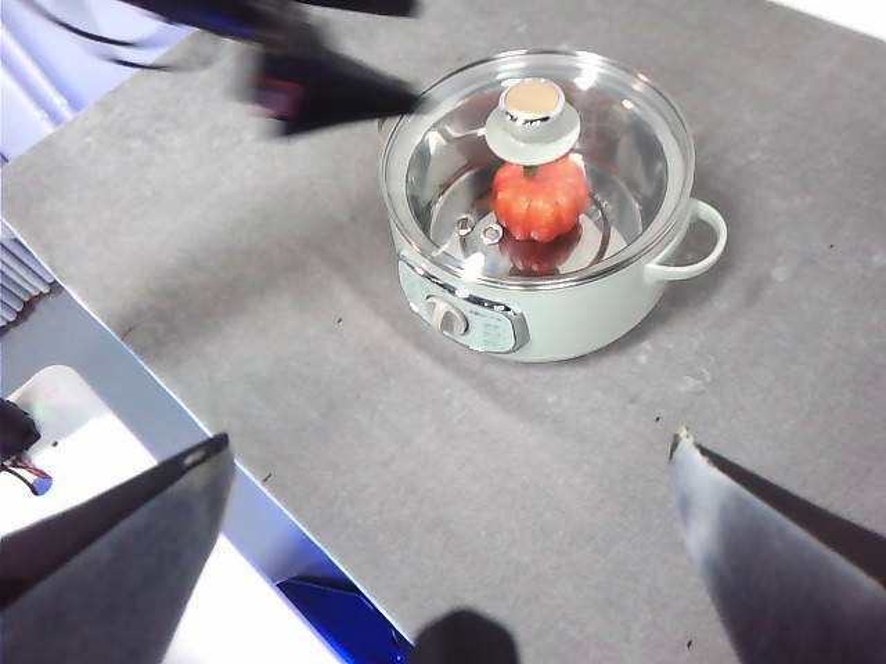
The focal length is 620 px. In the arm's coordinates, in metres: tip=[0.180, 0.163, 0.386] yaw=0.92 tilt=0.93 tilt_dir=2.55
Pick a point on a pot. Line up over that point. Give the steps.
Pot: at (568, 318)
Spot straight below the gripper: (485, 641)
Gap right in the picture: about 0.068 m
Gap up in the picture: about 0.204 m
Picture right, in the arm's axes = (cos(yaw), sin(yaw)) = (cos(0.92), sin(0.92)) = (0.606, 0.796)
Picture up, in the arm's axes = (-sin(yaw), cos(yaw)) = (-0.796, 0.606)
Move = gap right * picture right + gap up * picture up = 0.068 * (0.606, 0.796) + 0.204 * (-0.796, 0.606) = (-0.121, 0.178) m
New position = tip + move = (0.180, 0.163) + (-0.121, 0.178) = (0.059, 0.341) m
Distance to move = sqrt((-0.121)^2 + 0.178^2) = 0.215 m
Already lined up (within 0.02 m)? 0.215 >= 0.02, so no
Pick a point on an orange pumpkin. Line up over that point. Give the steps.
Orange pumpkin: at (543, 201)
Spot straight below the gripper: (485, 641)
Gap right in the picture: about 0.055 m
Gap up in the picture: about 0.306 m
Picture right, in the arm's axes = (cos(yaw), sin(yaw)) = (cos(0.92), sin(0.92)) = (0.606, 0.796)
Picture up, in the arm's axes = (-sin(yaw), cos(yaw)) = (-0.796, 0.606)
Move = gap right * picture right + gap up * picture up = 0.055 * (0.606, 0.796) + 0.306 * (-0.796, 0.606) = (-0.210, 0.229) m
New position = tip + move = (0.180, 0.163) + (-0.210, 0.229) = (-0.030, 0.392) m
Distance to move = sqrt((-0.210)^2 + 0.229^2) = 0.311 m
Already lined up (within 0.02 m)? 0.311 >= 0.02, so no
